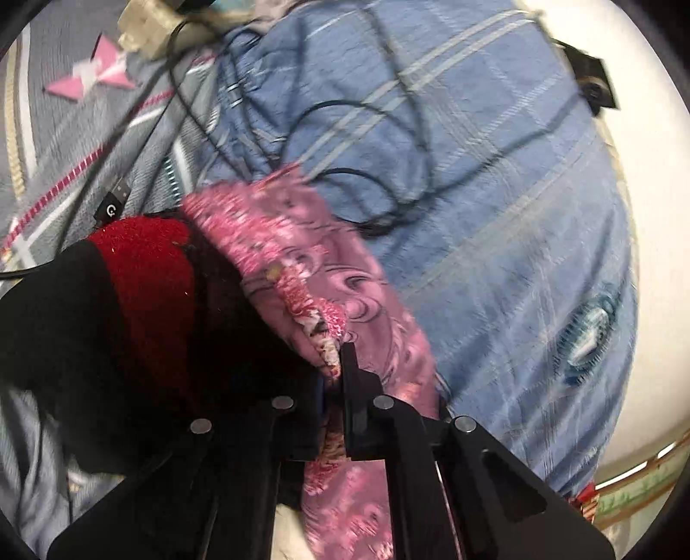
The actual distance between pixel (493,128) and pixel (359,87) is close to 10 centimeters.
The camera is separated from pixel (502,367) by 22 centimeters.
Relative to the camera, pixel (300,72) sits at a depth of 14 centimeters.
